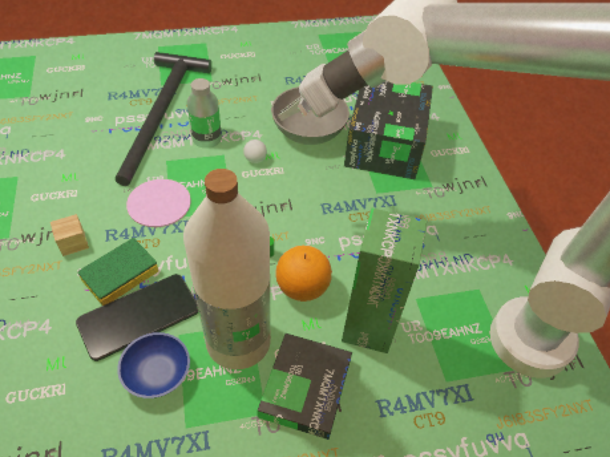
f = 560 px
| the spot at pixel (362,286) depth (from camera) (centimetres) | 64.6 |
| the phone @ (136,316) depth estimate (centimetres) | 76.1 |
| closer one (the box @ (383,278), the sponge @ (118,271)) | box |
